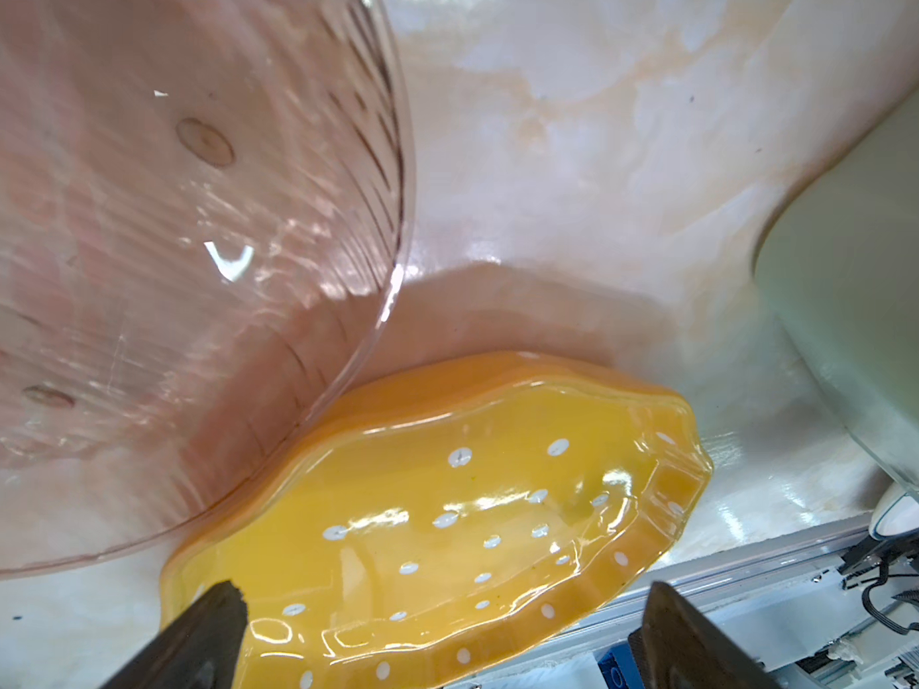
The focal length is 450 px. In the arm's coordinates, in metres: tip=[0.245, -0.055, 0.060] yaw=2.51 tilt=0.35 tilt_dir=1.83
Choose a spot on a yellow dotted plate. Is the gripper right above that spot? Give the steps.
Yellow dotted plate: pixel (435, 532)
Where the gripper would land: (396, 445)
Gap right in the picture ≈ 0.012 m
Gap up in the picture ≈ -0.053 m
Picture right, in the arm's axes = (cos(yaw), sin(yaw)) = (cos(2.51), sin(2.51)) = (-0.807, 0.590)
Picture up, in the arm's axes = (-sin(yaw), cos(yaw)) = (-0.590, -0.807)
Move = gap right × picture right + gap up × picture up = 0.012 × (-0.807, 0.590) + (-0.053) × (-0.590, -0.807) = (0.022, 0.050) m
New position = tip + move = (0.245, -0.055) + (0.022, 0.050) = (0.267, -0.005) m
Length of the move = √(0.022² + 0.050²) = 0.055 m
Lined up (within 0.02 m)? 0.055 ≥ 0.02, so no
